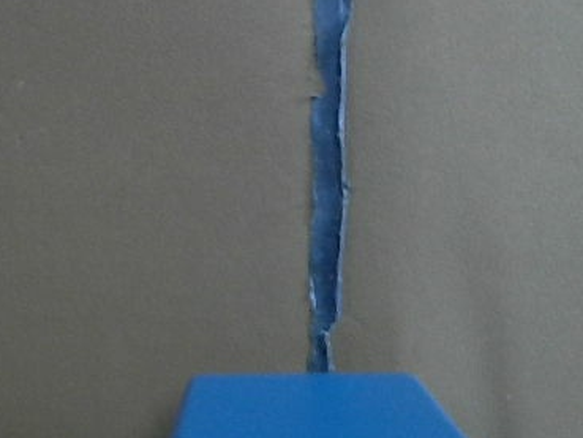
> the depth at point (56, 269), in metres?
0.174 metres
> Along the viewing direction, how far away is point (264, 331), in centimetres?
18.0 centimetres
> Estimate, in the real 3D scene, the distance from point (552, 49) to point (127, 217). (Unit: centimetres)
11.2 centimetres
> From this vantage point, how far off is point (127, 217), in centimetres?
17.5 centimetres
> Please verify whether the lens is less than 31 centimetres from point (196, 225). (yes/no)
yes
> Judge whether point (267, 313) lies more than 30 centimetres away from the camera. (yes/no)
no
